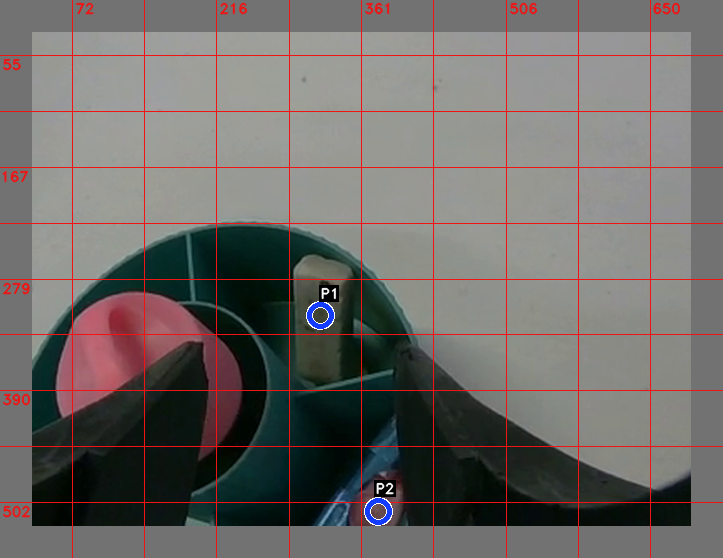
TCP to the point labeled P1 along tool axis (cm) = 6.0
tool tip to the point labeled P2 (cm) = 5.5
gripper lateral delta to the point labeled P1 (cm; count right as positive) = 0.5
